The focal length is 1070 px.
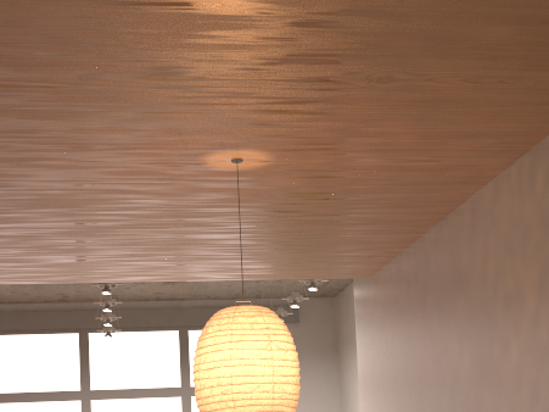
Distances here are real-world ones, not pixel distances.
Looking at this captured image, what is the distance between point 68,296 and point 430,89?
761 centimetres

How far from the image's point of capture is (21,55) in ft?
10.5

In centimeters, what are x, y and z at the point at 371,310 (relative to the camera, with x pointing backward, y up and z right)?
(-690, -67, 63)

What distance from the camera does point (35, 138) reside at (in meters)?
3.94

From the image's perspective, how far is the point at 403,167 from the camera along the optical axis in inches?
178

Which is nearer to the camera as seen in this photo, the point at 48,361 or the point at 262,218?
the point at 262,218

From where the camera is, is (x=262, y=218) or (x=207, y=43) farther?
(x=262, y=218)

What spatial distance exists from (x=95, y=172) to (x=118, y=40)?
131 cm

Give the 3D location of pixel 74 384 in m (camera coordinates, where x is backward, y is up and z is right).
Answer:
(-10.83, -1.80, -2.03)

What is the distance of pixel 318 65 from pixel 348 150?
2.97 ft

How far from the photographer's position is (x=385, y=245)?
6.01 meters

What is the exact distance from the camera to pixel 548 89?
12.1ft

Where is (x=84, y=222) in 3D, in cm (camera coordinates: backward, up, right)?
(-518, -8, -90)

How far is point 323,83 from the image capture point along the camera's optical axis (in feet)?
11.6

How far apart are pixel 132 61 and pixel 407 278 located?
10.3 ft

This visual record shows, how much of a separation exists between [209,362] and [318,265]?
2577 mm

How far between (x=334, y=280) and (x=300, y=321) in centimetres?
103

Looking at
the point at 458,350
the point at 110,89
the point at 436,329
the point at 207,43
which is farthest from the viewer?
the point at 436,329

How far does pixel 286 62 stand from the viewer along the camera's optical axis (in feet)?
11.0

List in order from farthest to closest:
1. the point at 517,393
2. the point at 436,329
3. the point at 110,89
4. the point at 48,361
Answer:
the point at 48,361, the point at 436,329, the point at 517,393, the point at 110,89

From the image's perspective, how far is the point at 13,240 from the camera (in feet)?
18.0

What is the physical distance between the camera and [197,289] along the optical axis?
10614 millimetres
